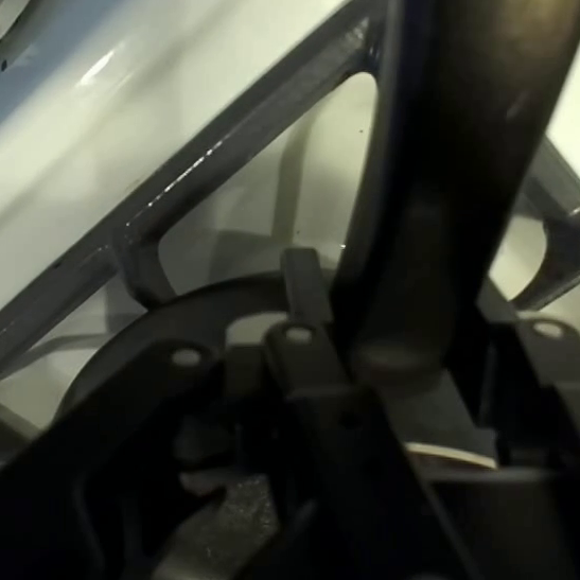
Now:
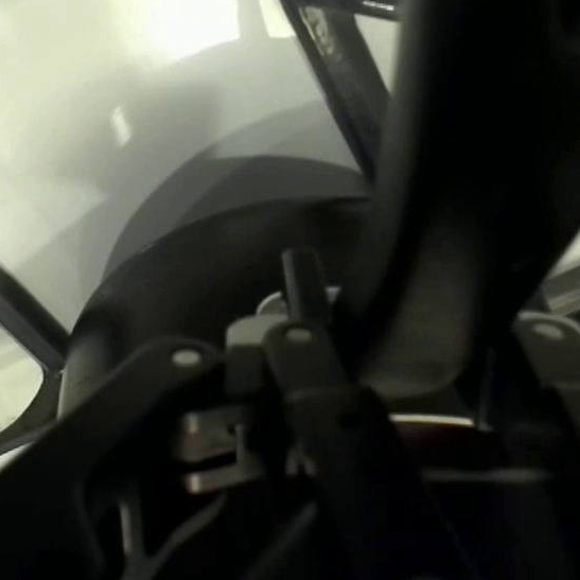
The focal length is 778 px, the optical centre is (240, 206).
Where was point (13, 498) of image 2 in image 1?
on the gripper
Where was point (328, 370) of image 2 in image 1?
on the gripper
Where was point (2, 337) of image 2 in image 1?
hidden
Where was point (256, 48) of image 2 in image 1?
out of view
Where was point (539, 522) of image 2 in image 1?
on the gripper
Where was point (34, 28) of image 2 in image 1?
out of view
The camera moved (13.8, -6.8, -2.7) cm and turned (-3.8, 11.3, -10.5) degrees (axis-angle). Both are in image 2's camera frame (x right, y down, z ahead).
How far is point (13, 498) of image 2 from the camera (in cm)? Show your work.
Same point in image 1: it moves with the camera, so can't triangulate
Depth by eye ≈ 9.1 cm
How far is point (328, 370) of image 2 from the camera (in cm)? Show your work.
Same point in image 1: it moves with the camera, so can't triangulate
Depth by eye ≈ 11.6 cm
